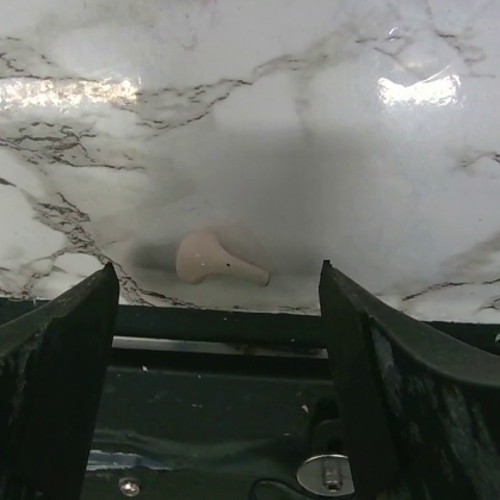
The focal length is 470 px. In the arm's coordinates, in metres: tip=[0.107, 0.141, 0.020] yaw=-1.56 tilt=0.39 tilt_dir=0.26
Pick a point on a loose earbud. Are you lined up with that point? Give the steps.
Loose earbud: pixel (201, 257)
Going straight down, the gripper lands at: (222, 263)
Error right in the image ≈ -0.007 m
Error up in the image ≈ 0.002 m
Image right, in the arm's axes = (cos(yaw), sin(yaw)) = (cos(-1.56), sin(-1.56)) = (0.011, -1.000)
Image up, in the arm's axes = (-sin(yaw), cos(yaw)) = (1.000, 0.011)
Move = error right × image right + error up × image up = -0.007 × (0.011, -1.000) + 0.002 × (1.000, 0.011) = (0.002, 0.007) m
New position = tip + move = (0.107, 0.141) + (0.002, 0.007) = (0.109, 0.148) m
Distance to move = √(0.002² + 0.007²) = 0.007 m
Lined up (within 0.02 m)? 0.007 < 0.02, so yes
